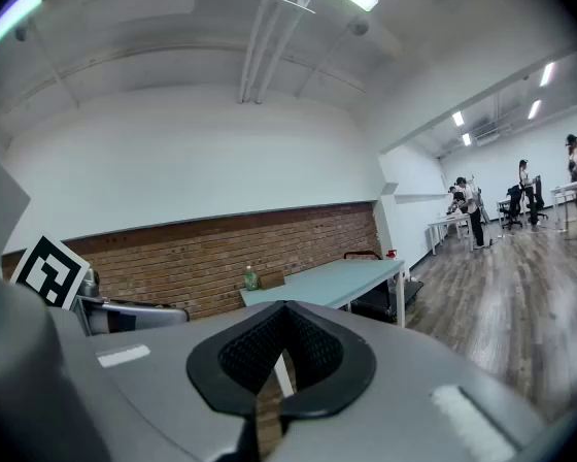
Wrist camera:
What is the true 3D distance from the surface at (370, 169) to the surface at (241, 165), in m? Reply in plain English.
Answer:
Measured point to point, the surface at (370, 169) and the surface at (241, 165) are 1.855 m apart.
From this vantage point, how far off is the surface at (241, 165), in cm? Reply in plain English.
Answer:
The z-distance from the camera to the surface at (241, 165) is 129.4 cm.
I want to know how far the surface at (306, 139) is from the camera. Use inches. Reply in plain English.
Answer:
The z-distance from the camera to the surface at (306, 139) is 65.1 in.
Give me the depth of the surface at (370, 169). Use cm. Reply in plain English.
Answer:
Seen from the camera, the surface at (370, 169) lies at a depth of 207.1 cm.
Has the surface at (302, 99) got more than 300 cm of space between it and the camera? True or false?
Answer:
False.
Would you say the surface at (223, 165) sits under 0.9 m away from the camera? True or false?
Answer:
False.
